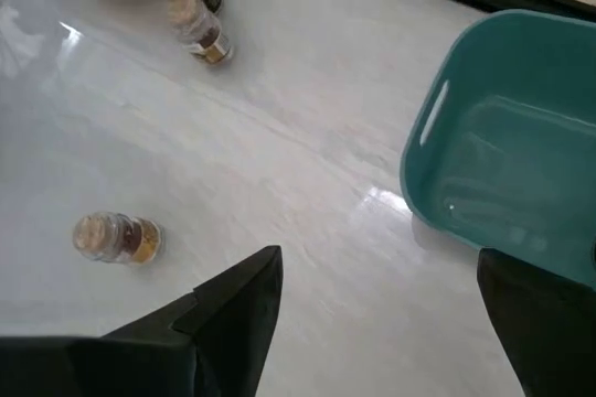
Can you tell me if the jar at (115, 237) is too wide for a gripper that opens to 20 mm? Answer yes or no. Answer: yes
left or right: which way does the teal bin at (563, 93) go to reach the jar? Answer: left
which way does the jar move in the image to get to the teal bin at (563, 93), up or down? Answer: up
